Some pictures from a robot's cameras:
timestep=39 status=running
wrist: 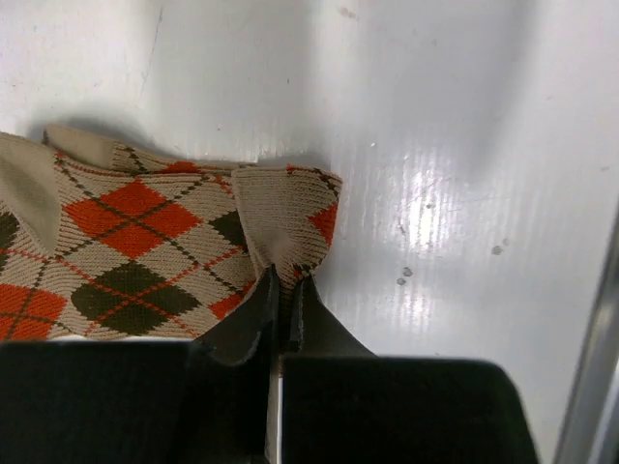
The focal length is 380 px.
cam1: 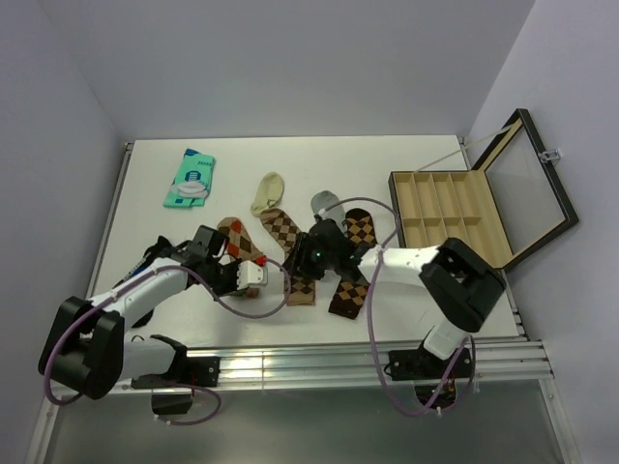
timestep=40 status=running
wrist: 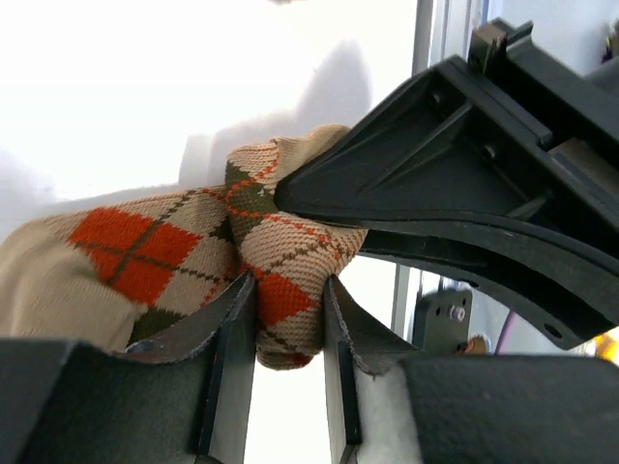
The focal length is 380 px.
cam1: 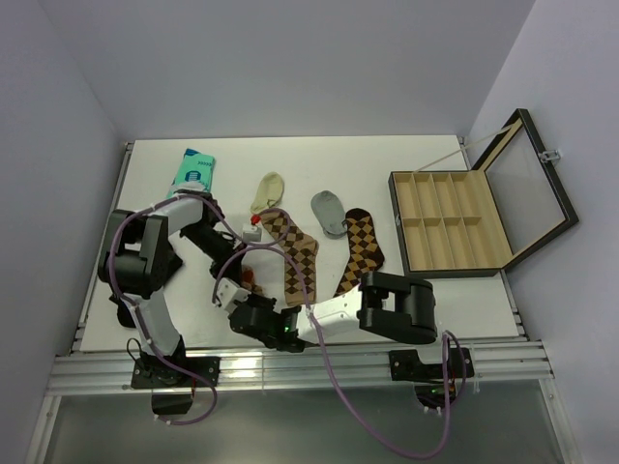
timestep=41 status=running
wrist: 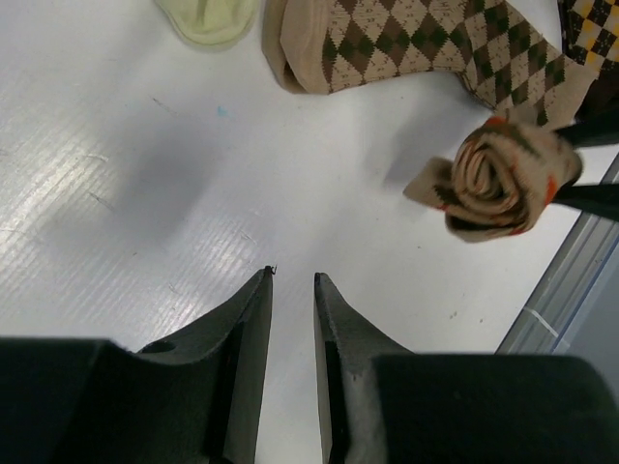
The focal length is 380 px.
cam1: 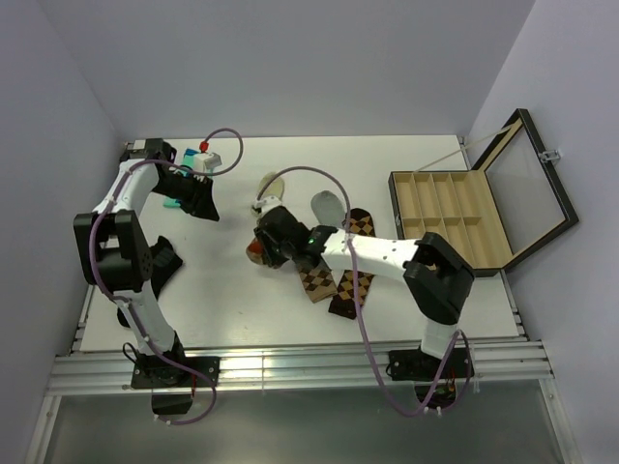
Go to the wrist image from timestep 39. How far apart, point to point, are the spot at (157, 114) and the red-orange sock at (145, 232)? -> 50 millimetres.
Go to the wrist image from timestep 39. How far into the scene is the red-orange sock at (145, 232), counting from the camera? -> 161 millimetres.
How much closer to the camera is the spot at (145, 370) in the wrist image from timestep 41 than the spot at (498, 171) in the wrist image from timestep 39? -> 110 millimetres.
